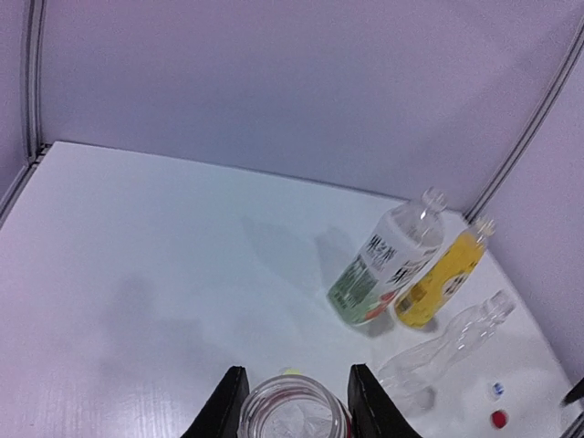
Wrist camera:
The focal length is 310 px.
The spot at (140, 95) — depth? 18.7 in
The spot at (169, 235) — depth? 17.5 in
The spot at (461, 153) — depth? 27.0 in
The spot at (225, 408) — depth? 2.7 in
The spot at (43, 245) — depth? 13.5 in
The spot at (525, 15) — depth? 17.8 in
